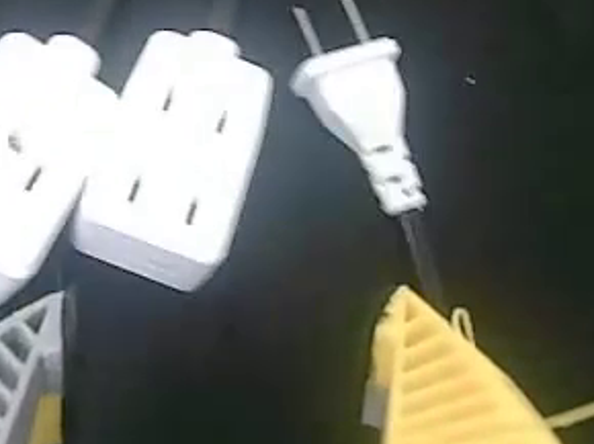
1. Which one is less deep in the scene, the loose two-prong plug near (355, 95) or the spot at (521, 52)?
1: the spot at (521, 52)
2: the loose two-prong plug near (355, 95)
2
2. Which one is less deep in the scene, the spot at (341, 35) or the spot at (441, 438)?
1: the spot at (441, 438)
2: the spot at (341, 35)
1
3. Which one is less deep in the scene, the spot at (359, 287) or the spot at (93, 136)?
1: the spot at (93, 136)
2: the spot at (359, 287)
1
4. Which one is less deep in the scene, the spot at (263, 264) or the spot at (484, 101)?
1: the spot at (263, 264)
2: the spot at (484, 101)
1
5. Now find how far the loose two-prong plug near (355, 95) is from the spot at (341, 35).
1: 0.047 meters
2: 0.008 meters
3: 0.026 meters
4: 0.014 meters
3
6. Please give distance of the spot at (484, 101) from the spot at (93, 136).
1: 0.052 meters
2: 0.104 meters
2
